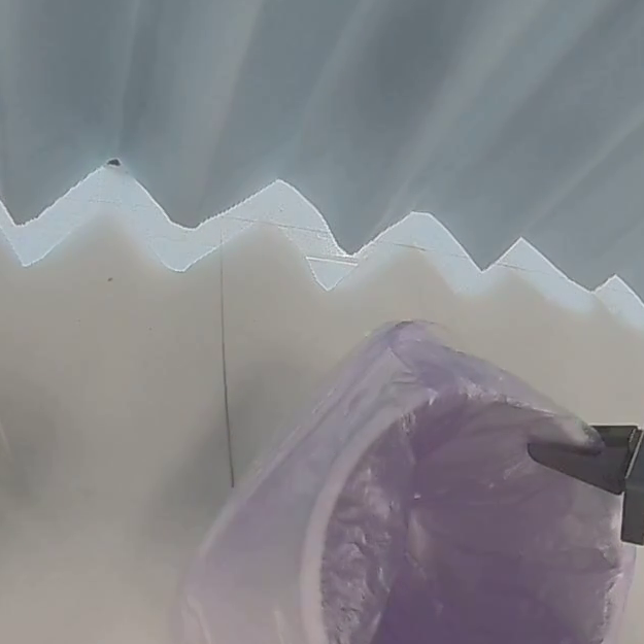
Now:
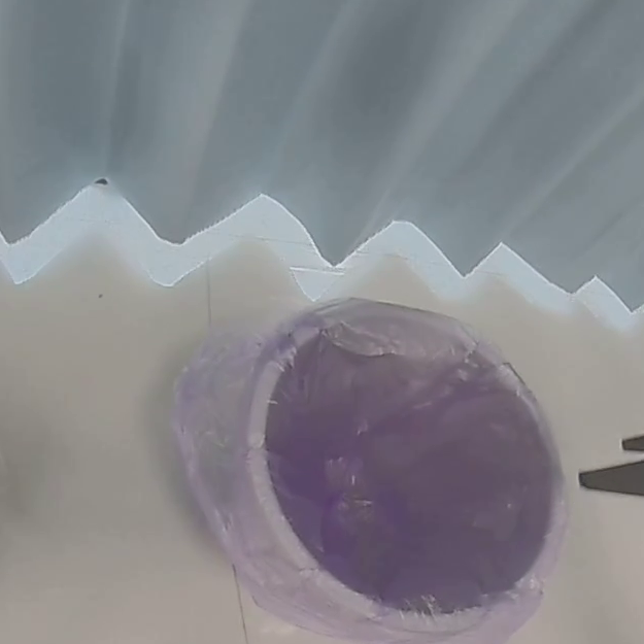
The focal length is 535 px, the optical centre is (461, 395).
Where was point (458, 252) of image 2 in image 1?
[476, 246]
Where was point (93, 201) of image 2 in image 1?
[104, 183]
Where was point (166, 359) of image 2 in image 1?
[176, 345]
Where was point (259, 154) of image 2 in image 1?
[276, 138]
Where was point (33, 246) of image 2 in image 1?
[42, 228]
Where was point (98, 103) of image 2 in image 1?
[112, 83]
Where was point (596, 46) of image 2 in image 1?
[623, 37]
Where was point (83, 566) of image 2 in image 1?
[87, 555]
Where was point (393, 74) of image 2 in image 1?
[415, 60]
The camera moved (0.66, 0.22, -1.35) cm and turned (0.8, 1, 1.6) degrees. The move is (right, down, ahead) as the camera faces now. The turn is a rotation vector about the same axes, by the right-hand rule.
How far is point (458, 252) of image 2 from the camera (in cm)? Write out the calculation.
Same point in image 1: (476, 246)
Lens distortion: small
With the camera's turn undone = (476, 246) rotated by (-0.8, -1, -1.6) degrees = (463, 254)
Disparity in x = 463 - 458 = 5 px, too small to triangulate
Depth by eye ≈ 78.4 cm
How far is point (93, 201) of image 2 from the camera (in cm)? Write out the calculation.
Same point in image 1: (104, 183)
Lens distortion: too large to triangulate
Depth by eye ≈ 55.0 cm
